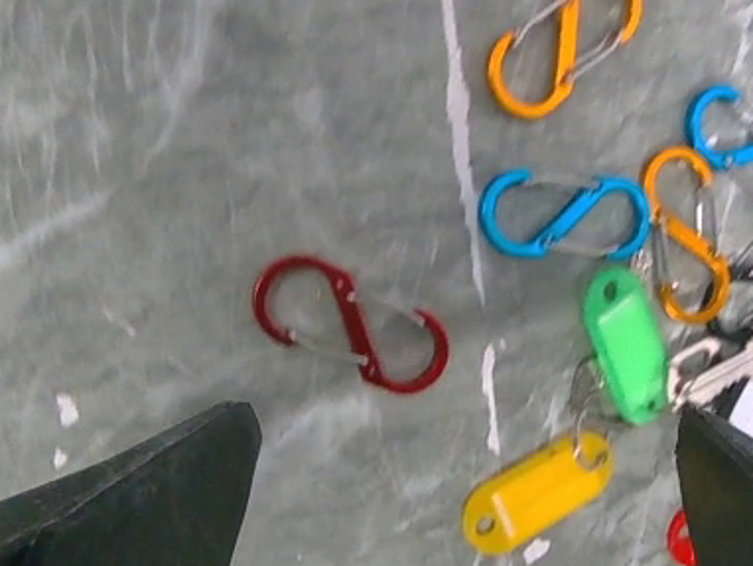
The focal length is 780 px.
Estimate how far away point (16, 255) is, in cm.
16.0
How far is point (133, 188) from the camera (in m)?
0.167
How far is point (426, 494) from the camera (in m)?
0.208
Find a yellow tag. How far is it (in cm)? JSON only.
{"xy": [525, 499], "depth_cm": 21.8}
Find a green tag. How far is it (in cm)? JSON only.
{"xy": [621, 322], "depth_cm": 21.9}
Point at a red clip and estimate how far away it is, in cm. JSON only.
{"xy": [363, 353], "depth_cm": 19.3}
